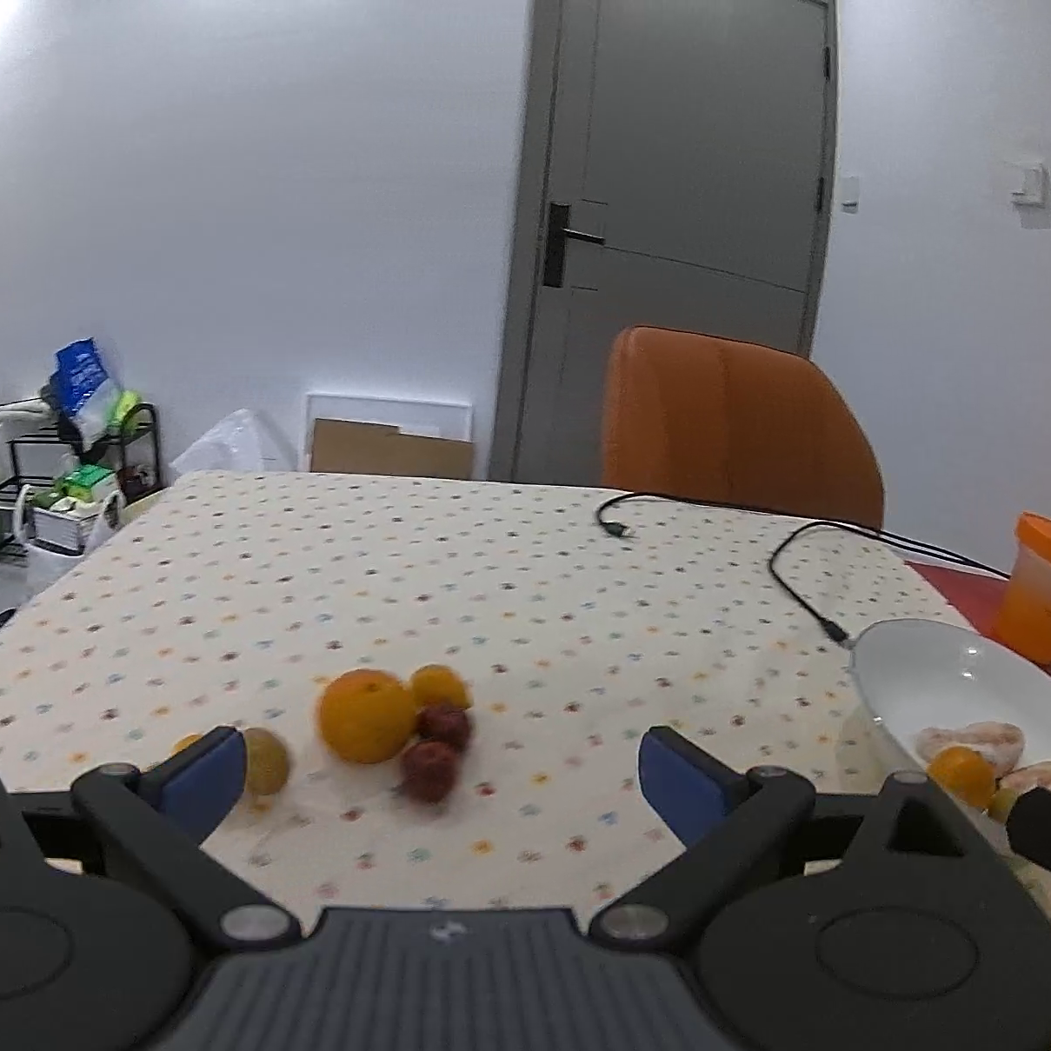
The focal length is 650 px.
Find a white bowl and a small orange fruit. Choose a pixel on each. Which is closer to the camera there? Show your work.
White bowl: at (919, 673), depth ≈ 32.1 cm
Small orange fruit: at (363, 708), depth ≈ 25.4 cm
Comparison: 25.4 < 32.1
Closer to the camera: small orange fruit
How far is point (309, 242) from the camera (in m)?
1.516
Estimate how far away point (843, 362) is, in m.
1.383
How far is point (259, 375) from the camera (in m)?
1.683
